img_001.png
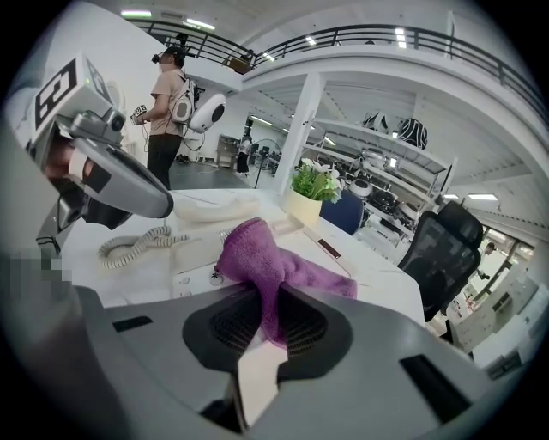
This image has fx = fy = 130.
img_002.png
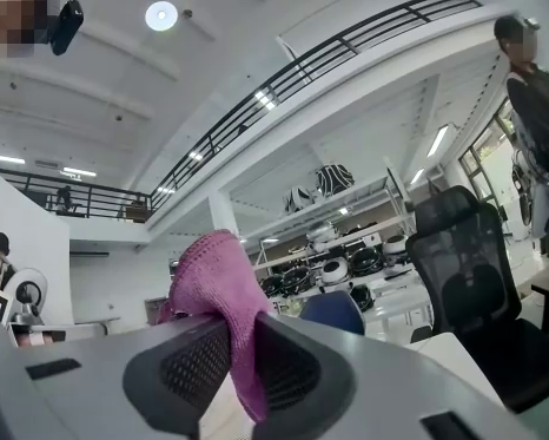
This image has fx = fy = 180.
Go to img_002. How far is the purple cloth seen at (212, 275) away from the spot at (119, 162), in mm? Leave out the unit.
7268
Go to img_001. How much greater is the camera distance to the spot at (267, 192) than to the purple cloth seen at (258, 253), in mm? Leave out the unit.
464
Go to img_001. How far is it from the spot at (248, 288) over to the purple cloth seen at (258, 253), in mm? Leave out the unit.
28
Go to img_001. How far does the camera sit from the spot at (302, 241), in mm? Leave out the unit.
186
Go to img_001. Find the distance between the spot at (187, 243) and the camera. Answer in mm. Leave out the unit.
162
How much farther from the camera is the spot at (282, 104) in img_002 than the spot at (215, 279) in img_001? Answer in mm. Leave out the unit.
1769
